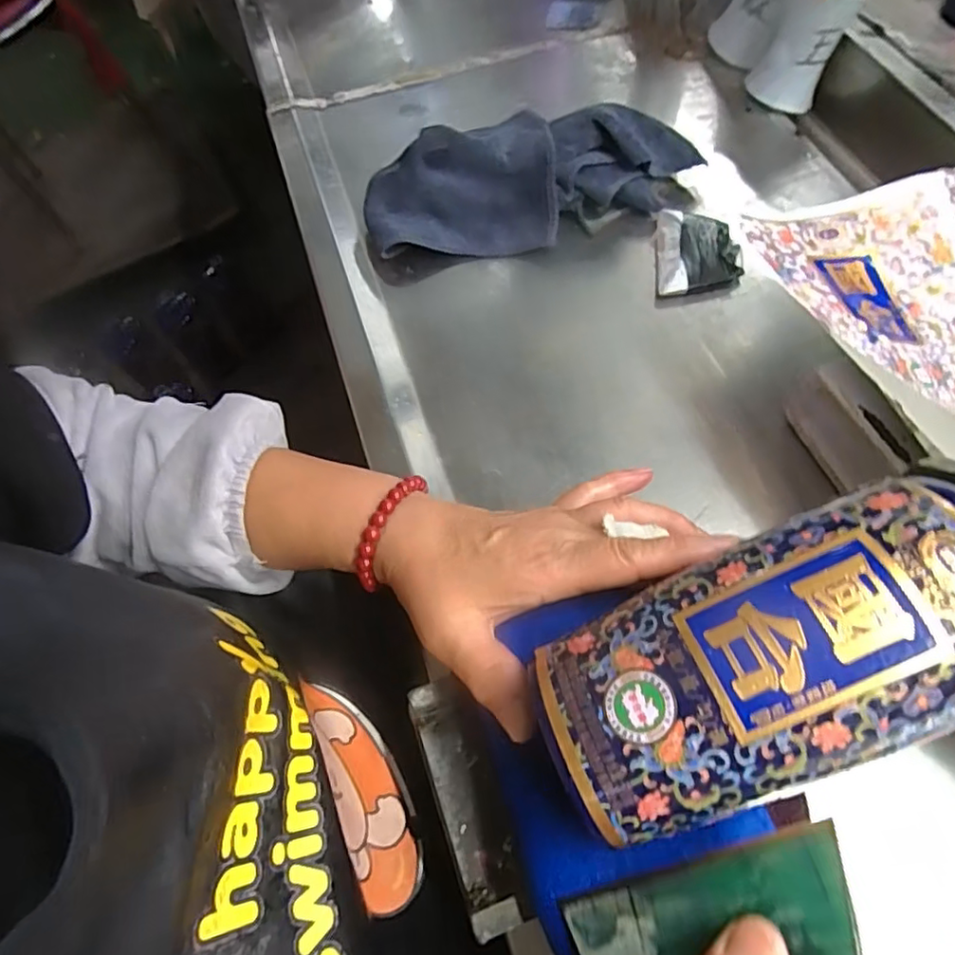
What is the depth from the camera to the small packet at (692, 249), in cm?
43.9
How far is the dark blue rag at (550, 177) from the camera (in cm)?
44.9
